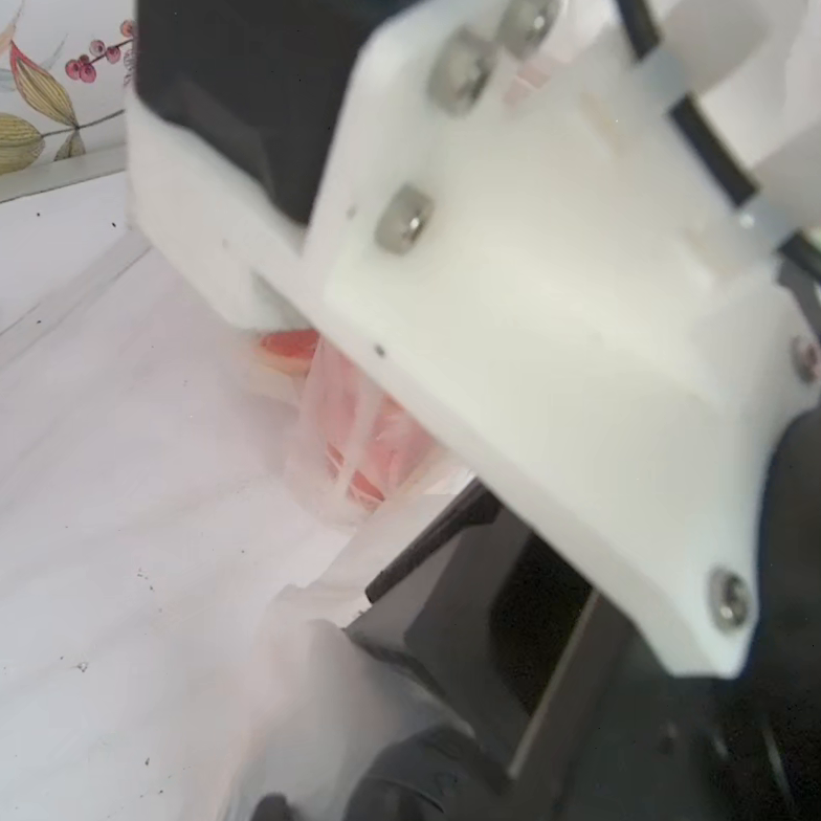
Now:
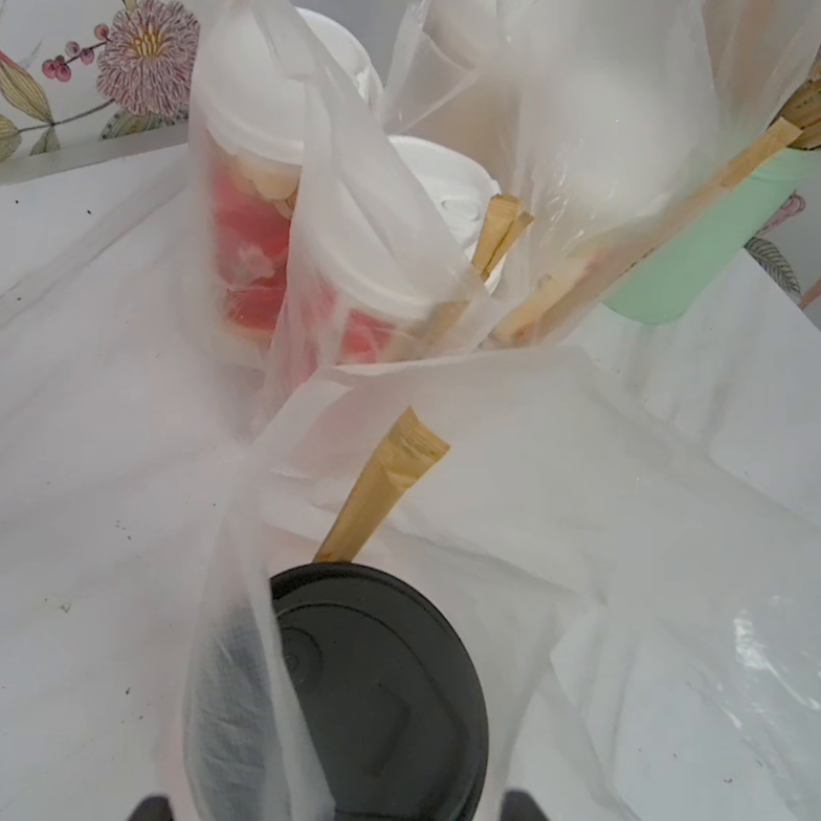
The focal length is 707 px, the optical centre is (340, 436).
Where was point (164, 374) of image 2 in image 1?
[192, 404]
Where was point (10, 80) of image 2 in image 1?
[32, 82]
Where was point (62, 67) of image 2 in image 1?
[86, 67]
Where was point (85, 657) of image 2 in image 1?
[102, 721]
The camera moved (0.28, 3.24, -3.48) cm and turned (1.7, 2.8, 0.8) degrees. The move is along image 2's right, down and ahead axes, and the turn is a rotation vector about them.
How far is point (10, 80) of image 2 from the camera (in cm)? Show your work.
In image 1: (32, 82)
Lens distortion: small, but non-square pixels can throw off triangulation
Estimated depth ≈ 48.3 cm
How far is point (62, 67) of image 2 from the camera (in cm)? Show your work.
In image 1: (86, 67)
Lens distortion: small, but non-square pixels can throw off triangulation
Estimated depth ≈ 49.6 cm
